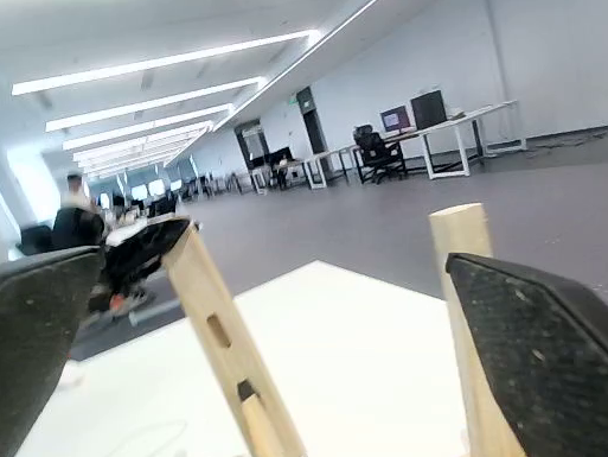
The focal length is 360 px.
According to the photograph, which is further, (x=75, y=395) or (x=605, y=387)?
(x=75, y=395)

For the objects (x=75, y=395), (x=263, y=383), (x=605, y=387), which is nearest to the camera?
(x=605, y=387)

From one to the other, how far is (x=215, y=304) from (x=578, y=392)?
9.45 inches

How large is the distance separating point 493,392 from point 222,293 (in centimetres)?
21.8

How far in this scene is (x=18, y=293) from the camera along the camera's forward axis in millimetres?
62

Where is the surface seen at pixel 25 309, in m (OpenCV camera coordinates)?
(-0.052, 0.015, 0.063)

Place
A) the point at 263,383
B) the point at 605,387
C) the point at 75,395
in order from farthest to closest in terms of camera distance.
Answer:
the point at 75,395, the point at 263,383, the point at 605,387

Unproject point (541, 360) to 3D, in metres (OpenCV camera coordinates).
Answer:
(0.042, 0.024, 0.067)

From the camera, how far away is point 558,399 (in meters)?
0.064

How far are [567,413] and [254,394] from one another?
243 mm

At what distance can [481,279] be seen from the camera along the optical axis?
8.3 cm

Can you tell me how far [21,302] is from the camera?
0.062 m

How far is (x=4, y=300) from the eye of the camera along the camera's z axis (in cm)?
5.8

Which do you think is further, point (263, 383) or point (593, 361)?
point (263, 383)

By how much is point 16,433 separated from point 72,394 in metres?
0.728

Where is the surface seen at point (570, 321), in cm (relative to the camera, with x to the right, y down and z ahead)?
(4.3, 1.5, 6.1)

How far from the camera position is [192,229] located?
0.930ft

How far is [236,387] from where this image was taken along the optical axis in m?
0.273

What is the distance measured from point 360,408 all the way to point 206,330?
9.98 inches

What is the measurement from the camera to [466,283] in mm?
90

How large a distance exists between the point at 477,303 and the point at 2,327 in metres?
0.095

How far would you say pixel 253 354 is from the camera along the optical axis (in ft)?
0.885
